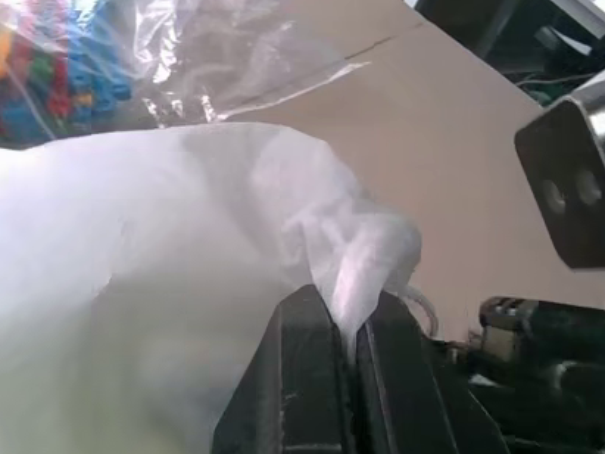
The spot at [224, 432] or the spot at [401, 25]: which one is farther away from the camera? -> The spot at [401, 25].
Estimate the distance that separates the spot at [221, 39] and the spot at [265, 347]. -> 345 mm.
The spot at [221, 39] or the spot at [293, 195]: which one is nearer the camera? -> The spot at [293, 195].
